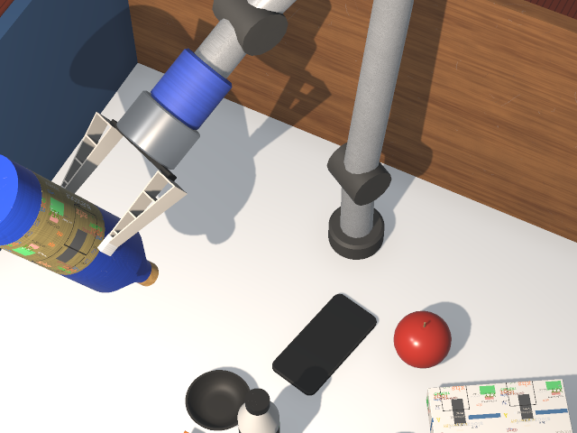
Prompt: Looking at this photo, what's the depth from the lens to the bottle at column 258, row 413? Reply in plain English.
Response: From the viewpoint of this photo, the bottle at column 258, row 413 is 1.74 metres away.

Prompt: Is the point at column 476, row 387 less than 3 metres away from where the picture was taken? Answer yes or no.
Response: Yes.

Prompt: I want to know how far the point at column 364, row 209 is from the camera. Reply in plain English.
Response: The depth of the point at column 364, row 209 is 1.95 metres.

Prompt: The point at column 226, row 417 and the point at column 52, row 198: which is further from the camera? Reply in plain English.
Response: Of the point at column 226, row 417 and the point at column 52, row 198, the more distant from the viewpoint is the point at column 226, row 417.

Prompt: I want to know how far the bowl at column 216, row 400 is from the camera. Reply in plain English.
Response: Relative to the camera, the bowl at column 216, row 400 sits at a depth of 1.91 metres.

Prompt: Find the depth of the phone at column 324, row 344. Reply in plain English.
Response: The camera sees the phone at column 324, row 344 at a depth of 1.95 metres.

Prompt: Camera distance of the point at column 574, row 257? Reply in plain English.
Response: The distance from the camera to the point at column 574, row 257 comes out to 2.03 metres.

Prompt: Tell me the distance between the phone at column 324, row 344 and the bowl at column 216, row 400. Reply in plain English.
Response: The phone at column 324, row 344 and the bowl at column 216, row 400 are 0.16 metres apart.

